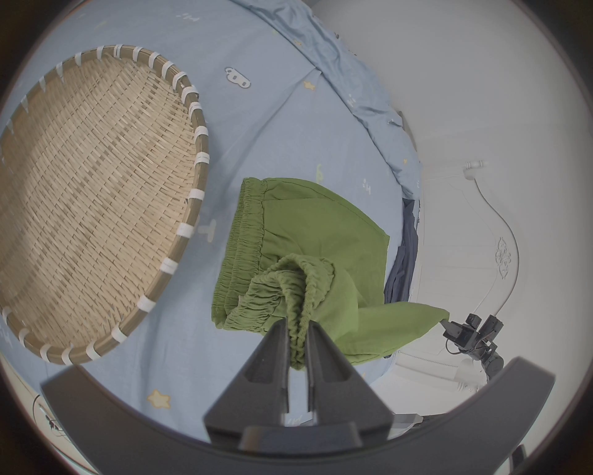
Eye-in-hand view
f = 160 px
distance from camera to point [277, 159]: 23.3 cm
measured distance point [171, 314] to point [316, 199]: 25.8 cm
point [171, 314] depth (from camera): 13.9 cm
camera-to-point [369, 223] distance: 41.3 cm
